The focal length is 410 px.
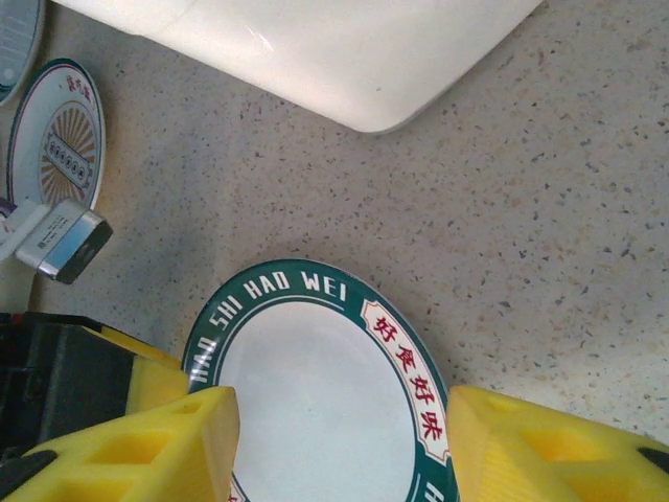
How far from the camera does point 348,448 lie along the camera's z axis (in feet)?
0.70

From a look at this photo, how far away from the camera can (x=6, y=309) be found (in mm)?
213

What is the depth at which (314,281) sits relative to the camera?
0.703 ft

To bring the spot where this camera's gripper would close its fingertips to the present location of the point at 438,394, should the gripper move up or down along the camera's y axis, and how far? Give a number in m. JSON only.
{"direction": "down", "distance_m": 0.026}

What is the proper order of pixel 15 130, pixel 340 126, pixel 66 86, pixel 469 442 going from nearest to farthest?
pixel 469 442 → pixel 340 126 → pixel 66 86 → pixel 15 130

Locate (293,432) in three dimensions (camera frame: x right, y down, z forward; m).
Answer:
(-0.025, 0.102, 0.234)

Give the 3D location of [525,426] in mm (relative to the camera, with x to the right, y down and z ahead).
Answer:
(33, 30, 70)

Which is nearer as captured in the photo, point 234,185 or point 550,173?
point 550,173

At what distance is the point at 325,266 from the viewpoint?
20.8 cm

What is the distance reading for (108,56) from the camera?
355mm

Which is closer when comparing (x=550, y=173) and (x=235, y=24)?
(x=235, y=24)

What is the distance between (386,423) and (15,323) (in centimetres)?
19.0

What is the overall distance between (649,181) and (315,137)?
159 millimetres

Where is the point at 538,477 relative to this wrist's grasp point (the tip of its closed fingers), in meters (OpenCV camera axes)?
(0.027, -0.004, -0.037)

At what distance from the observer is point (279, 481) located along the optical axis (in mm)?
238

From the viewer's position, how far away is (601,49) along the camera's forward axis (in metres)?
0.16

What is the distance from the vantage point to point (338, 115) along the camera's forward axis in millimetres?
177

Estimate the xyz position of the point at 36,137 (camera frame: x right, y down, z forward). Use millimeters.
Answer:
(-301, -118, 407)

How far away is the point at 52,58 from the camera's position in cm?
40.9

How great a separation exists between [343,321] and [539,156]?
0.393 ft

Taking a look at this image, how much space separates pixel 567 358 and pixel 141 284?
29.0cm

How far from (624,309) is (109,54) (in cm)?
41.7

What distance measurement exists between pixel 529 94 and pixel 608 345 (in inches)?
4.25

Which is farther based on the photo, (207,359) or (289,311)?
(207,359)

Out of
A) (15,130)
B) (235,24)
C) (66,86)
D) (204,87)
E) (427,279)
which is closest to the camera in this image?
(235,24)

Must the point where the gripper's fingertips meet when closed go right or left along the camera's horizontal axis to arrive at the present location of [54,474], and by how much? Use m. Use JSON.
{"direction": "left", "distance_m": 0.042}

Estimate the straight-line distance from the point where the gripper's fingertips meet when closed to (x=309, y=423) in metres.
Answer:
0.15
